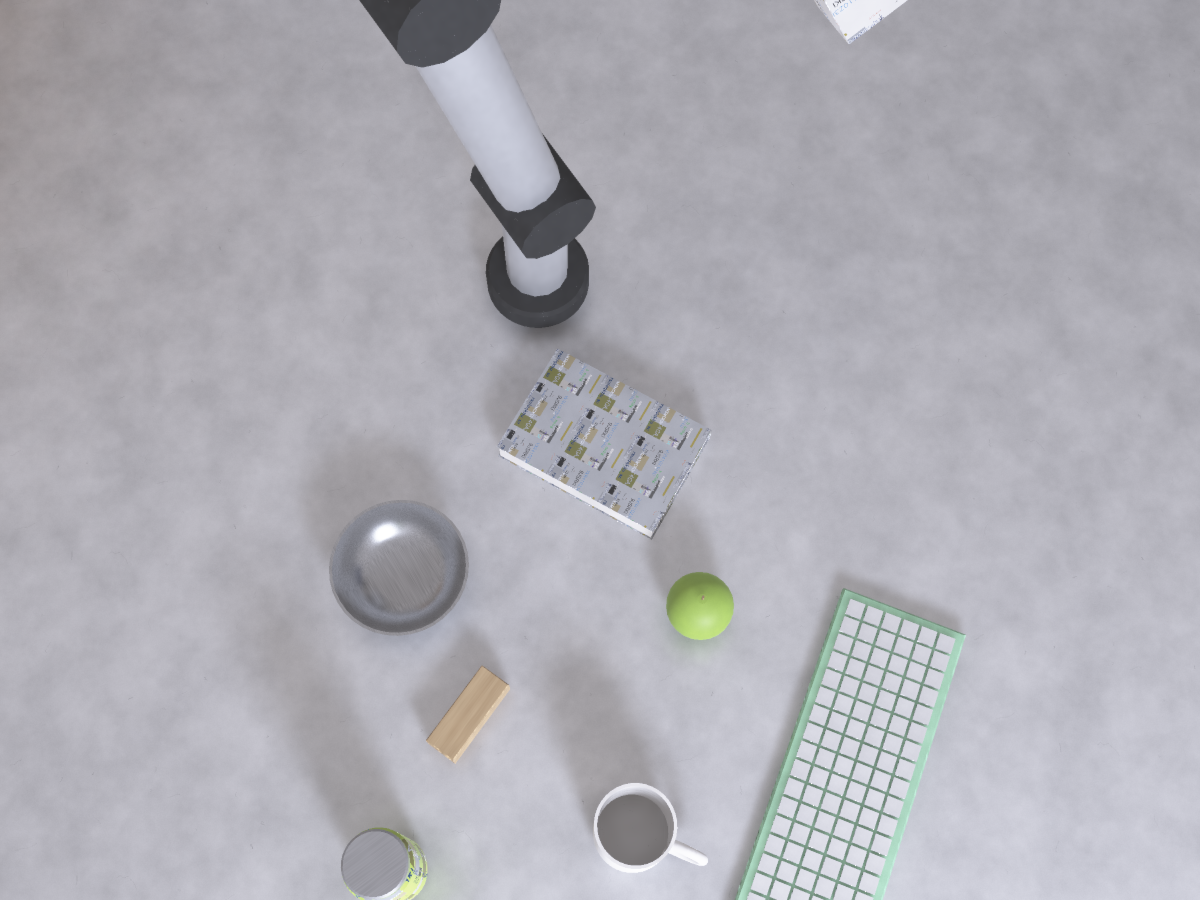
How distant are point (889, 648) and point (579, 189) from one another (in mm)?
546

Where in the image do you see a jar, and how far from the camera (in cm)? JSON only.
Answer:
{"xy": [383, 866], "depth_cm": 121.9}

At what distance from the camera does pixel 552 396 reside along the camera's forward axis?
1.484 m

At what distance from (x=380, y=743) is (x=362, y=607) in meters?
0.135

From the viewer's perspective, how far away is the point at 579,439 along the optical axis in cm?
146.9

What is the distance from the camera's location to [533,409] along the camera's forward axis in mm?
1479

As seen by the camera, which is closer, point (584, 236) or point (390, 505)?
point (390, 505)

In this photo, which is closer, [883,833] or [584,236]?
[883,833]

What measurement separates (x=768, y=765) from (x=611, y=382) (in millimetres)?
421

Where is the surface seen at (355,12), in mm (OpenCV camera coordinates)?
(-287, -513, 1666)

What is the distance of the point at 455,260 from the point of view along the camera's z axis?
5.136 feet

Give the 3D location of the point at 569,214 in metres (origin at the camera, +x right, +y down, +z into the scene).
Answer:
(-0.029, -0.223, 1.343)

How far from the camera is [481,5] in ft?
3.198

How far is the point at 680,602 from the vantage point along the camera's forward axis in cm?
139.0

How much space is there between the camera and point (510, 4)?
5.487 ft

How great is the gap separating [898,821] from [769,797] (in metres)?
0.125

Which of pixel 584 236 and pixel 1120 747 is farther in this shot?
pixel 584 236

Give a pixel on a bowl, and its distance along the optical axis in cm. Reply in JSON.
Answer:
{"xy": [398, 567], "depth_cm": 145.0}

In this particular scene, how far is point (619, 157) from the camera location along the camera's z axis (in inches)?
63.37
